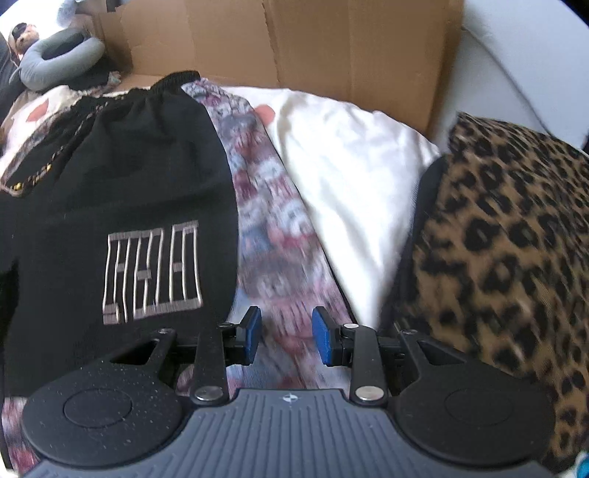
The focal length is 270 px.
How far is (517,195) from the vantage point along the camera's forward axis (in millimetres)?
135

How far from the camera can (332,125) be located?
0.906ft

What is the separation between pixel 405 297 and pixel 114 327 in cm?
19.7

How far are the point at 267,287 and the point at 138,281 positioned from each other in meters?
0.098

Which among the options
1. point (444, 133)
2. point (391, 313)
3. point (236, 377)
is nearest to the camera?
point (236, 377)

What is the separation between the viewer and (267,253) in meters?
0.194

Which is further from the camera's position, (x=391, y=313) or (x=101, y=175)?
(x=101, y=175)

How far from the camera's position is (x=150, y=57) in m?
0.434

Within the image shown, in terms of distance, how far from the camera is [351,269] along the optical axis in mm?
190

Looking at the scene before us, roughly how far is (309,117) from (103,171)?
24.5 centimetres

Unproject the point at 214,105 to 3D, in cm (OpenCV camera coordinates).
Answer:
(-10.1, -18.9, 30.5)

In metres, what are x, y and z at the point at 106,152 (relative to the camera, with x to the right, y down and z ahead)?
(-0.223, -0.120, 0.256)

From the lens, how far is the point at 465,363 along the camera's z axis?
0.201ft

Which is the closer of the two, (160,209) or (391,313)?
(391,313)

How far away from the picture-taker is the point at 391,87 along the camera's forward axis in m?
0.267

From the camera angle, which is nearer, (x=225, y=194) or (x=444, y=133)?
(x=225, y=194)

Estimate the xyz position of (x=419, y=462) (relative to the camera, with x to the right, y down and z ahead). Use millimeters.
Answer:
(23, 38, 34)

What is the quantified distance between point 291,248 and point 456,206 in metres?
0.115

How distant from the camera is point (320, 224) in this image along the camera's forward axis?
21.1 centimetres

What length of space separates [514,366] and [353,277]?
12.4 cm

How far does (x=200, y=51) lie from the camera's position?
36.7cm

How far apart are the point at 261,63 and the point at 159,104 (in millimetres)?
160

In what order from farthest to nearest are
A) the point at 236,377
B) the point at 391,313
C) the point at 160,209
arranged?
the point at 160,209, the point at 391,313, the point at 236,377
